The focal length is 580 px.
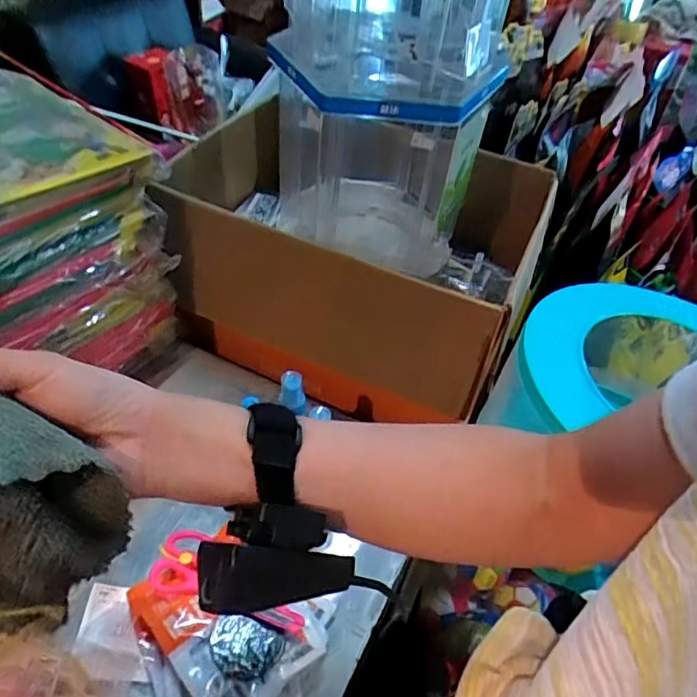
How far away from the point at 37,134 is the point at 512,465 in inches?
18.51

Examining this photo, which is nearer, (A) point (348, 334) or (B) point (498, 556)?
(B) point (498, 556)

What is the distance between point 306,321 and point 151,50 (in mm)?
1663

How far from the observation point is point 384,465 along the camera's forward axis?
0.947 feet

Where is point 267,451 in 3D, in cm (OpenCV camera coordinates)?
(-3.9, 5.0, 28.2)

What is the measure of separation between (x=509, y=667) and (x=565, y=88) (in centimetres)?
80.7

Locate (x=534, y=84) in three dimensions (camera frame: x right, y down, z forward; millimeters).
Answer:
(290, -413, 908)

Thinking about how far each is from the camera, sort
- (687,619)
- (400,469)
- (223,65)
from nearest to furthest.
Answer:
(687,619) < (400,469) < (223,65)

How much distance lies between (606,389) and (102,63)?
5.369 ft

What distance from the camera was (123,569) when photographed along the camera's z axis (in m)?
0.491

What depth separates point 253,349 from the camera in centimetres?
66.6

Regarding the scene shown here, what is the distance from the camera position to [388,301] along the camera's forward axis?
0.527 m

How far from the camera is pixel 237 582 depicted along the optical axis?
24.8 cm

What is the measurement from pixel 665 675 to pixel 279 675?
0.276 m

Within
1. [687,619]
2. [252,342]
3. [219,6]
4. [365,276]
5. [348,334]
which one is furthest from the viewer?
[219,6]

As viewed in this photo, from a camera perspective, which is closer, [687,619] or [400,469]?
[687,619]

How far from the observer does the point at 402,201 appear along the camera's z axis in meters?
0.729

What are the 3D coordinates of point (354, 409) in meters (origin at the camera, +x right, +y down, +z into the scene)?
(0.007, 0.071, 0.668)

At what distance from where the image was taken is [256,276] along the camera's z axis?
1.852ft

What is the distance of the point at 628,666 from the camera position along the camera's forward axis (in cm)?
23.7

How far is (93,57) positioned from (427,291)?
5.223 feet

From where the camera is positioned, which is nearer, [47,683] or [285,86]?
[47,683]

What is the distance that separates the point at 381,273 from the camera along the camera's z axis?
506mm
